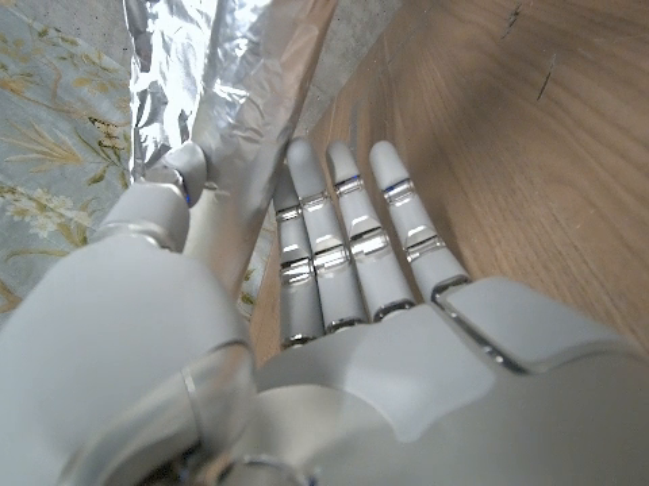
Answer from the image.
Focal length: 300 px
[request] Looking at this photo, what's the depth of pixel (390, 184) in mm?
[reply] 136 mm
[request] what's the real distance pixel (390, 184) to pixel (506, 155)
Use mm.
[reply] 122 mm
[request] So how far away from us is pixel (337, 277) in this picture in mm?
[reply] 112 mm
